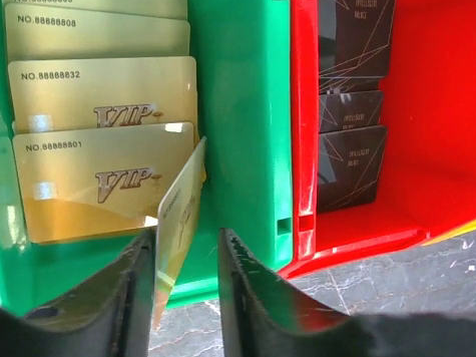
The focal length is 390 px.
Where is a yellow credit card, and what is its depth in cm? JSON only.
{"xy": [42, 32], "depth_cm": 17.4}
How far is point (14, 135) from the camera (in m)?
0.174
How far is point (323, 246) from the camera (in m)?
0.216
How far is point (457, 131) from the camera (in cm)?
20.5
